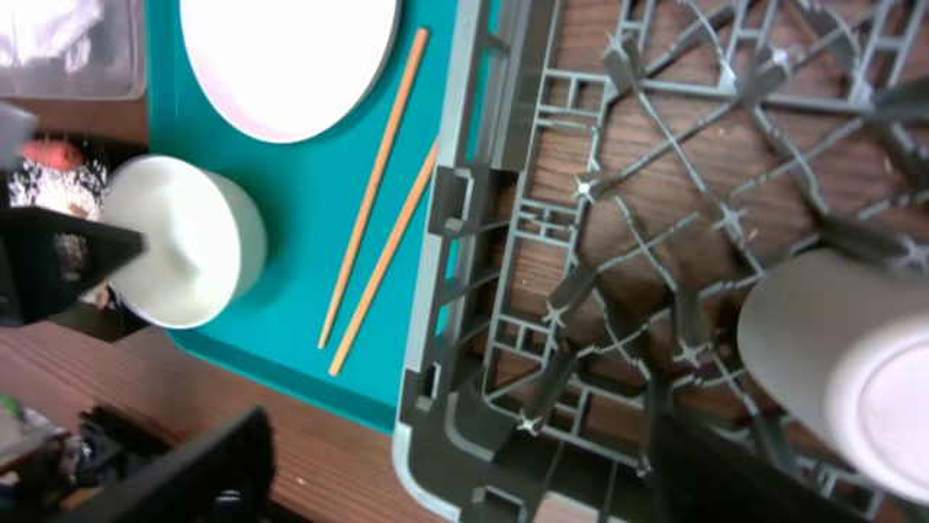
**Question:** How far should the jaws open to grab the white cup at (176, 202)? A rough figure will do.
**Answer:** 12 centimeters

